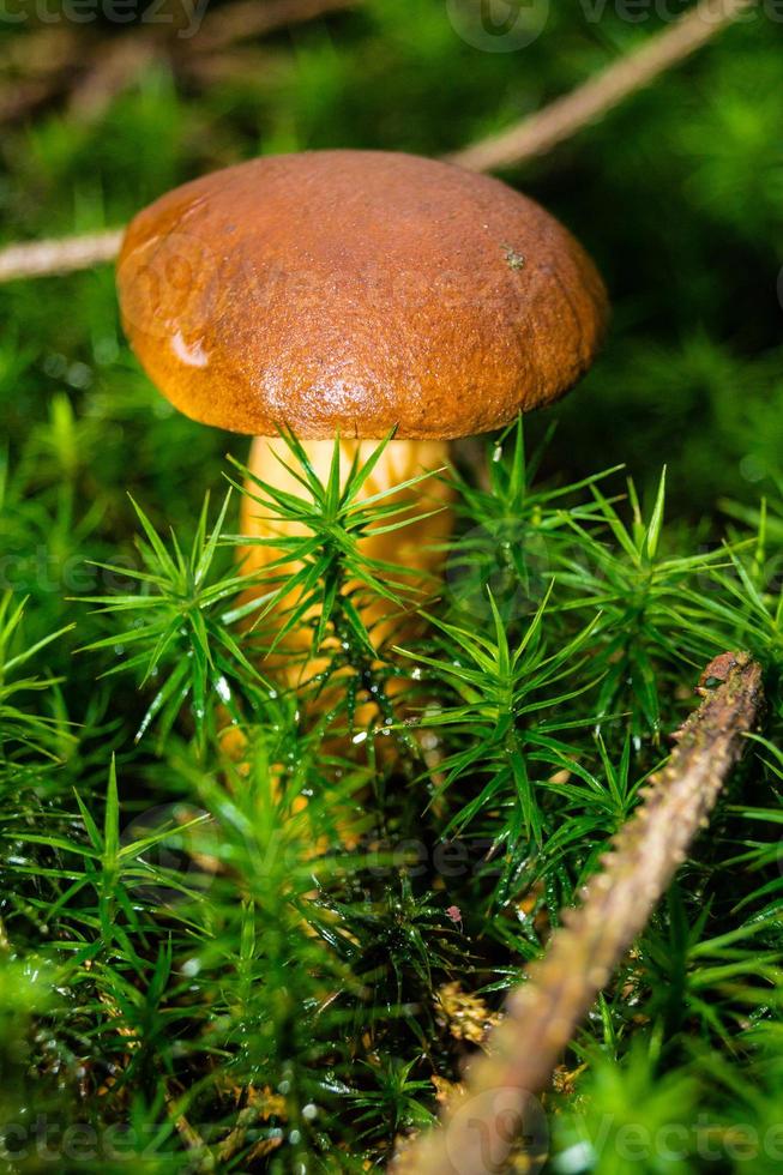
1. What's the distance from my viewpoint to the mushroom? (Unit: cm) Answer in a sentence.
From the lens, the mushroom is about 12.6 cm away.
2. Compute the depth of the mushroom stem in camera coordinates. (Unit: cm) Answer in a sentence.
The distance between the lens and the mushroom stem is 15.9 cm.
3. How far off is the mushroom stem near (378, 547) from pixel (444, 283)? (Unit: cm) Answer in a sentence.
Pixel (444, 283) and the mushroom stem near (378, 547) sit about 4.0 cm from each other.
4. How far is it from pixel (686, 498) over to the mushroom near (356, 315)? (Unit: cm) Answer in a sentence.
The real-world distance between pixel (686, 498) and the mushroom near (356, 315) is approximately 9.1 cm.
